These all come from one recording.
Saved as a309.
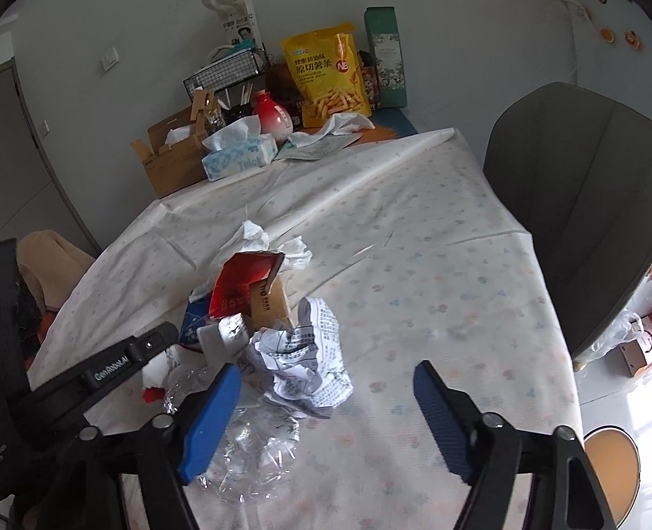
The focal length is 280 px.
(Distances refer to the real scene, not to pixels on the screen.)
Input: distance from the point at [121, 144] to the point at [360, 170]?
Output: 49 inches
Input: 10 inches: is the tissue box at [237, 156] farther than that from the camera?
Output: yes
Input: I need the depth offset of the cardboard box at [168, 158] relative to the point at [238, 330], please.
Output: 14 inches
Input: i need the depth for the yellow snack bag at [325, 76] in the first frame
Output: 24 inches
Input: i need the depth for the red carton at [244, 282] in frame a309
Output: 8 inches
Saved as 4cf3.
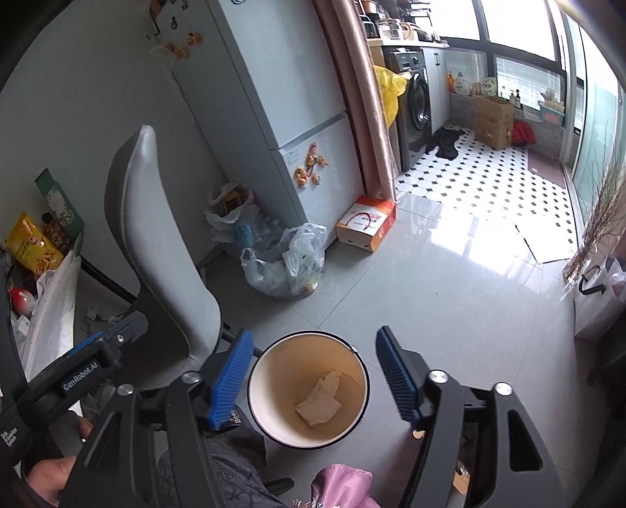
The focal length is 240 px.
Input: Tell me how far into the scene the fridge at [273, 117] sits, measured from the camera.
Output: 27 inches
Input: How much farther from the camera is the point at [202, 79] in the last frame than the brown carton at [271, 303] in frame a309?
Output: 18 inches
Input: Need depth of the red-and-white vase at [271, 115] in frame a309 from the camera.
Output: 23 inches
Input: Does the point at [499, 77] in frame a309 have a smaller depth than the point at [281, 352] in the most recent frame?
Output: no
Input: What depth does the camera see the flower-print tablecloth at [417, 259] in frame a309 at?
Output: 10 inches
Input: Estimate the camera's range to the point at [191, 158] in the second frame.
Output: 39 inches
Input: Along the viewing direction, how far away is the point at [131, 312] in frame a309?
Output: 11 inches
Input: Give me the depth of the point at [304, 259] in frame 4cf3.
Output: 37 inches
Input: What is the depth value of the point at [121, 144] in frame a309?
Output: 38 inches
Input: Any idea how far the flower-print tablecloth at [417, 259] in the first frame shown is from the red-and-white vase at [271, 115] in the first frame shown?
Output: 21 inches
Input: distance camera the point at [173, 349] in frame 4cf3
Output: 20 inches
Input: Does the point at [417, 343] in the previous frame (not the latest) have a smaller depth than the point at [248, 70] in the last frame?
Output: yes
